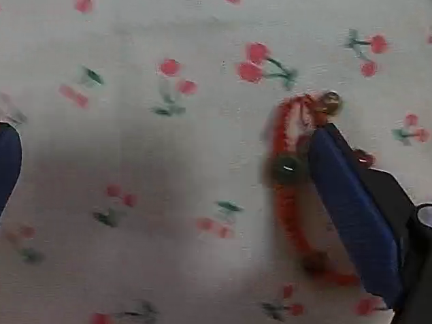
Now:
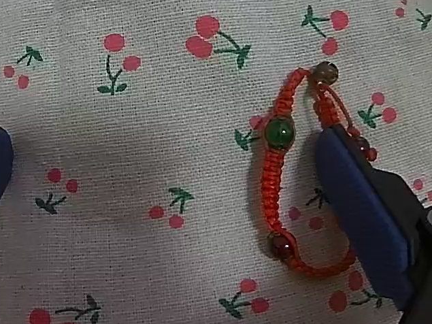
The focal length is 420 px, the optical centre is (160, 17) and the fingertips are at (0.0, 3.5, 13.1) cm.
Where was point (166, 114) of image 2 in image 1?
[219, 134]
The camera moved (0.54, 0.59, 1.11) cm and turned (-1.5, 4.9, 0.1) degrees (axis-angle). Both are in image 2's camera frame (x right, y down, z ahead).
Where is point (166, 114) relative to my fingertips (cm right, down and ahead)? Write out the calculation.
Same point in image 1: (219, 134)
Lens distortion: small
Corrected for the turn = (219, 134) rotated by (1.5, -4.9, -0.1) degrees = (183, 121)
Disparity in x = 183 − 166 = 17 px
Pixels from centre = 183 − 160 = 23 px
Depth = (focal length × move right − pixels from centre × move ahead) ÷ disparity = (420 × 0.54 − 23 × 1.11) ÷ 17 = (226.8 − 25.53) ÷ 17 = 201.27 ÷ 17 = 11.8 cm
Right of the camera = (x − centre x) × depth ÷ focal length = (166 − 160) × 11.8 ÷ 420 = 0.2 cm
Down from the camera = (y − centre y) × depth ÷ focal length = (114 − 17) × 11.8 ÷ 420 = 2.7 cm
Offset = (right, down, depth) − fingertips = (0.2, 2.7, 11.8) − (0.0, 3.5, 13.1) = (0.2, -0.8, -1.3) cm
Between the fingers? yes
